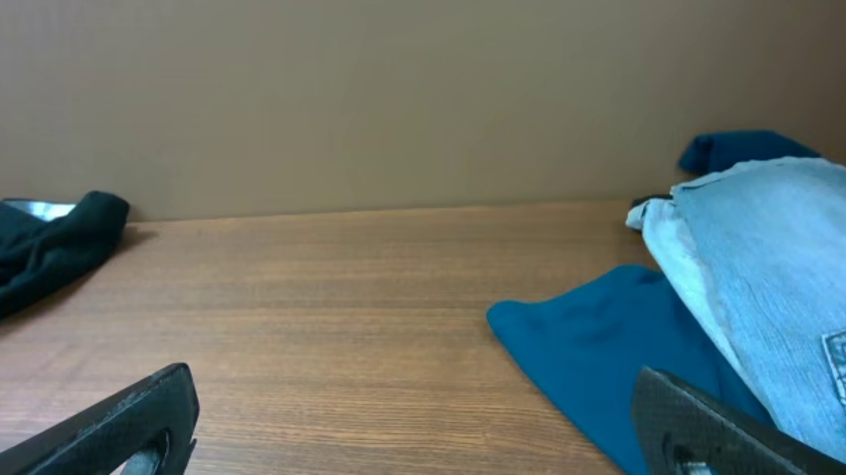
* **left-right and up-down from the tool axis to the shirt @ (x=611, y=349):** right by 14 centimetres, then down by 15 centimetres
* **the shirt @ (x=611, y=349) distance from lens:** 33 centimetres
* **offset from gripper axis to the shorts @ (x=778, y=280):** right by 25 centimetres, then down by 10 centimetres
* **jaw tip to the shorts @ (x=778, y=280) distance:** 33 centimetres
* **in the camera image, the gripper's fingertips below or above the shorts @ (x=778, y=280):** below
